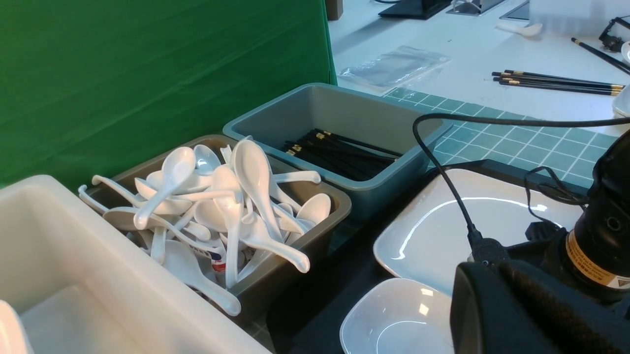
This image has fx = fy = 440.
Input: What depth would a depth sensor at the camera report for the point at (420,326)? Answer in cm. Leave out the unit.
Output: 47.5
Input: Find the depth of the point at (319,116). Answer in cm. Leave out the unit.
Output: 84.7
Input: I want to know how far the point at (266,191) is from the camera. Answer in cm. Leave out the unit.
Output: 54.5
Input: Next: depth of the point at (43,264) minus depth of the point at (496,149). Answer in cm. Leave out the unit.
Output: -20.1
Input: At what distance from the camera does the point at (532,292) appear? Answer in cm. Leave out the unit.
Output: 9.9
